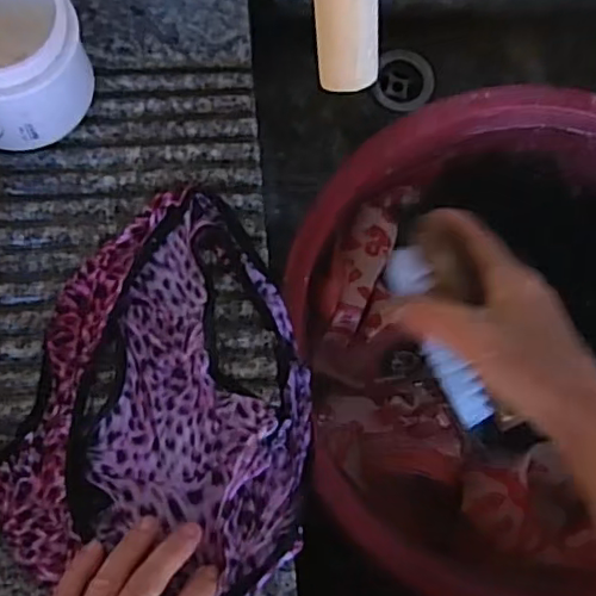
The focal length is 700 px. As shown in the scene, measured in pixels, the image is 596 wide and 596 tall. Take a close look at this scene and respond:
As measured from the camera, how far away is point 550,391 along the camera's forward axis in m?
0.348

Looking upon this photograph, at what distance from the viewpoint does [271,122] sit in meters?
0.632

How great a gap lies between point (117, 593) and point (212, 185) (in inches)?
10.60

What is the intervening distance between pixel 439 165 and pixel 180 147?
0.675 ft

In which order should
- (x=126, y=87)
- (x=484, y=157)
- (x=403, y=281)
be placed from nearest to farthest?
(x=403, y=281) → (x=126, y=87) → (x=484, y=157)

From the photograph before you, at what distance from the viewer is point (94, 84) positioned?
497mm

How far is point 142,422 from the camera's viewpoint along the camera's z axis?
0.427m

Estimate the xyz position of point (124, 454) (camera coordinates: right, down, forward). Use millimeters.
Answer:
(-108, 97, 421)

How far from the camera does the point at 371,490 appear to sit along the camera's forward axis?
52.0 centimetres

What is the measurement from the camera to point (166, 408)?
1.422 ft

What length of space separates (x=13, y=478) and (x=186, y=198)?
0.211m

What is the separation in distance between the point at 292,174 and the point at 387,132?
5.52 inches

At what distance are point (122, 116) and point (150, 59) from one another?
52 millimetres

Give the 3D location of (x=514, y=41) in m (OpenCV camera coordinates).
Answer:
(0.192, -0.231, 0.666)

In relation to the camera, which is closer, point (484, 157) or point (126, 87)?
point (126, 87)

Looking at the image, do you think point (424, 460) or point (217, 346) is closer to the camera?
point (217, 346)

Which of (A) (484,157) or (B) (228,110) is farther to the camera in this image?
(A) (484,157)

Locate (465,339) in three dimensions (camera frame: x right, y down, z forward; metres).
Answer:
(0.085, 0.022, 0.371)

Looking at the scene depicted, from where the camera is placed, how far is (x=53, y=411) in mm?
419

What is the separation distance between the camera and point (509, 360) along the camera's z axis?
356 millimetres

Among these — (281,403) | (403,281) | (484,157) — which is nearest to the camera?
(403,281)

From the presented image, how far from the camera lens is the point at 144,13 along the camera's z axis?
522 millimetres

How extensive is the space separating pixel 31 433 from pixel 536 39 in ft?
1.828
